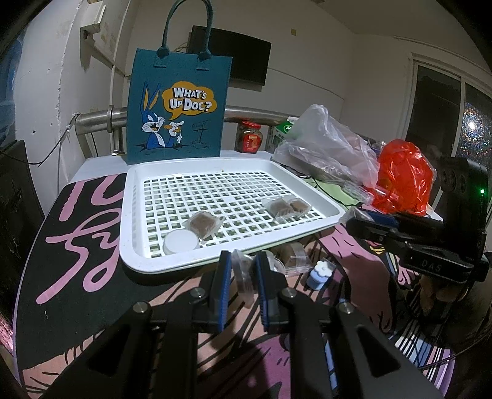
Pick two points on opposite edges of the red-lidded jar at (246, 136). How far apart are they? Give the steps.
True span ~ 8.3 cm
Opposite edges: (236, 135), (262, 139)
Apparent span = sqrt((262 - 236)**2 + (139 - 135)**2) = 26 px
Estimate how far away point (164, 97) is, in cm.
36.0
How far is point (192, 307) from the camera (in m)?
0.067
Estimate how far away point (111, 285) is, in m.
0.137
